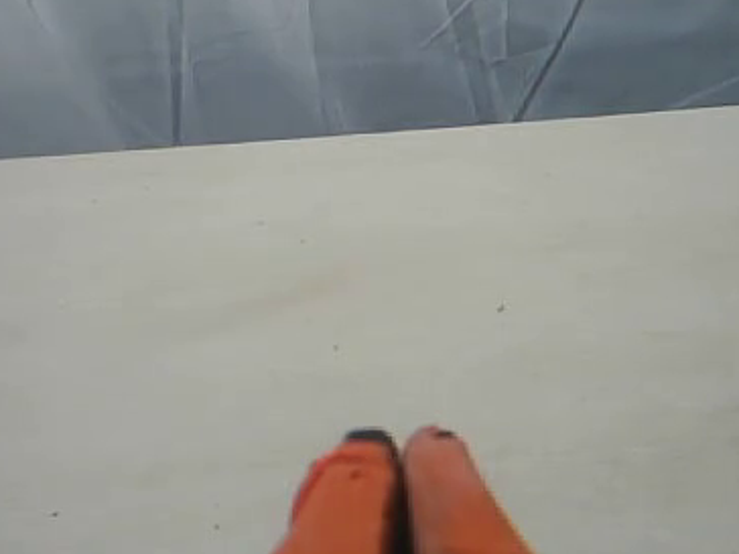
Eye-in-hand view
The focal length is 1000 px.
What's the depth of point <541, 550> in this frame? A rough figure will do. 0.37 meters.
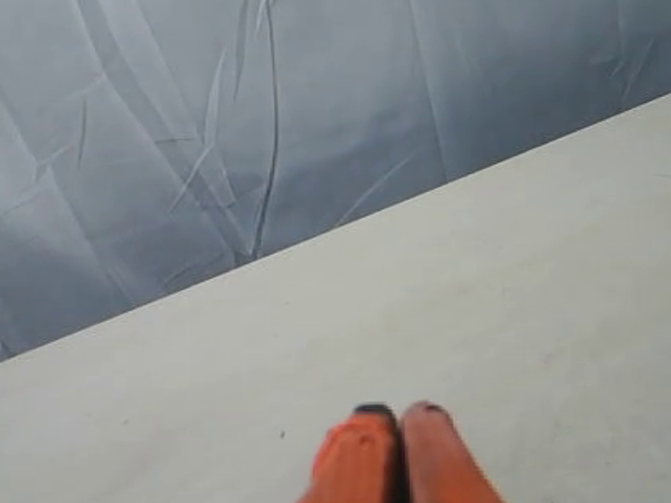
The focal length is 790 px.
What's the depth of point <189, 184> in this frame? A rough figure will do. 0.87 meters.
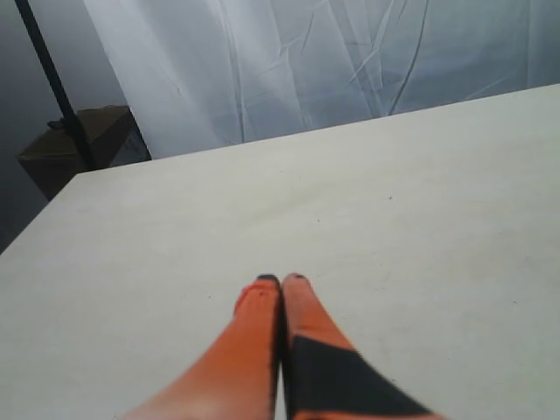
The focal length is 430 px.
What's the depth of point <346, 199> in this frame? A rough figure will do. 0.50 meters.
